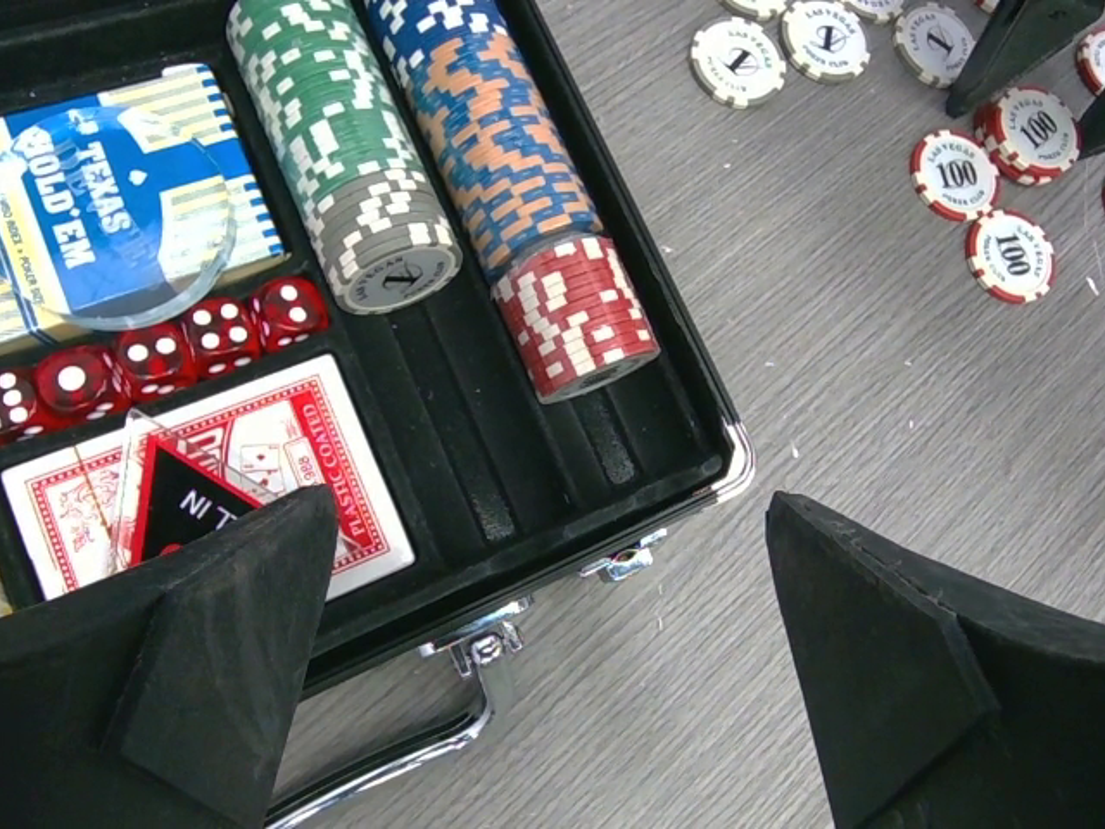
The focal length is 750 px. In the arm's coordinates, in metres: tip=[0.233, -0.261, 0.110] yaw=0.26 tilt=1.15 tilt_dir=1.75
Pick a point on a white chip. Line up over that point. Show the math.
White chip: pixel (824, 38)
Spot straight below the gripper: (510, 539)
Gap right in the image ≈ 0.127 m
Gap up in the image ≈ 0.208 m
Image right, in the arm's axes = (cos(yaw), sin(yaw)) = (cos(0.26), sin(0.26)) = (0.966, 0.257)
Image up, in the arm's axes = (-sin(yaw), cos(yaw)) = (-0.257, 0.966)
Move = gap right · image right + gap up · image up = 0.127 · (0.966, 0.257) + 0.208 · (-0.257, 0.966) = (0.069, 0.234) m
Goal = tip + move = (0.233, -0.261) + (0.069, 0.234) = (0.302, -0.027) m
Length of the move = √(0.069² + 0.234²) = 0.244 m
Lined up before moving (within 0.02 m)? 0.244 ≥ 0.02, so no
